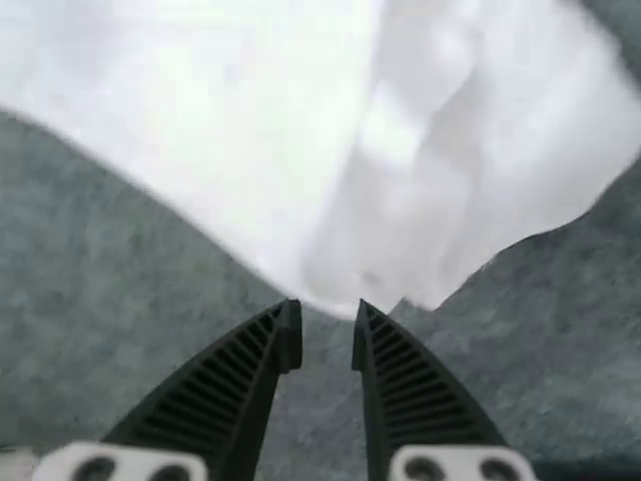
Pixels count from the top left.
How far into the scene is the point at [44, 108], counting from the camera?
15.0 cm
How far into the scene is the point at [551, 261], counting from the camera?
16.3 cm
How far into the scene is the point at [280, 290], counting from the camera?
17.8 cm
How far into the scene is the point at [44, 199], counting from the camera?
16.7 cm
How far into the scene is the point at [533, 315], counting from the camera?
17.4 cm
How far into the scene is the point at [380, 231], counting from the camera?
16.3 cm
